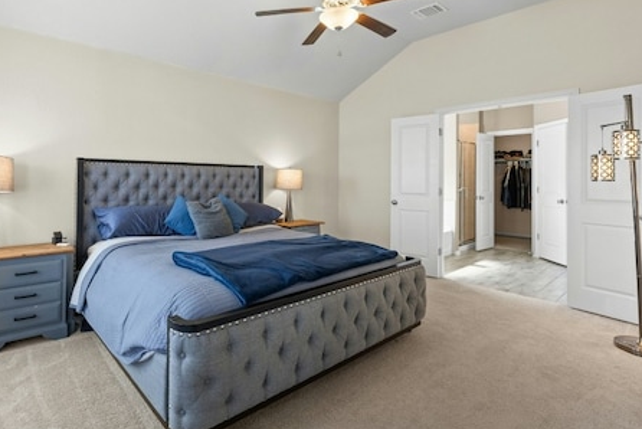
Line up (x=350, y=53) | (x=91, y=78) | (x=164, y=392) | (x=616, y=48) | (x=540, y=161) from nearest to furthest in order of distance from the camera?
(x=164, y=392) < (x=91, y=78) < (x=616, y=48) < (x=350, y=53) < (x=540, y=161)

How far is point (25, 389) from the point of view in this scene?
201 cm

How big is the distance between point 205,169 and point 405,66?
3161 mm

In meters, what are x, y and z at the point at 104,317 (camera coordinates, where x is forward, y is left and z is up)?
(2.21, 1.43, -0.67)

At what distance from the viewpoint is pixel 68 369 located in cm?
227

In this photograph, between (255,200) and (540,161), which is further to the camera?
(540,161)

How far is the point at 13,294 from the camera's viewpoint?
242 centimetres

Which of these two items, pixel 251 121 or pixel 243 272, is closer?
pixel 243 272

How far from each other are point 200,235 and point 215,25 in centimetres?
214

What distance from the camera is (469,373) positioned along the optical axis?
2623 mm

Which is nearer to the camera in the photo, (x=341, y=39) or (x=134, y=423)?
(x=134, y=423)

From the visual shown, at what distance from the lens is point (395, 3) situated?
3879 millimetres

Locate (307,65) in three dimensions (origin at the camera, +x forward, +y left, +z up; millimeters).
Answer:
(4619, 211, 1978)

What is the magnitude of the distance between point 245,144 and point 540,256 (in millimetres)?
5162

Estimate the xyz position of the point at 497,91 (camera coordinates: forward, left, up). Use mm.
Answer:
(4488, -2018, 1472)

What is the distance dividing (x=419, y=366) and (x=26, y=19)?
163 inches

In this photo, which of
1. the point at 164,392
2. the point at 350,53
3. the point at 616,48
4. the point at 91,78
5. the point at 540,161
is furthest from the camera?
the point at 540,161

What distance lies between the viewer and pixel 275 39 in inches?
155

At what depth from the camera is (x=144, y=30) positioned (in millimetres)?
3165

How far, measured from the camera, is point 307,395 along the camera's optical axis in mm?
2226

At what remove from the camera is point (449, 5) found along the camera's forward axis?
13.2ft

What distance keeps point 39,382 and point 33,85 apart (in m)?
2.44

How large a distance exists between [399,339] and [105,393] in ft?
7.02
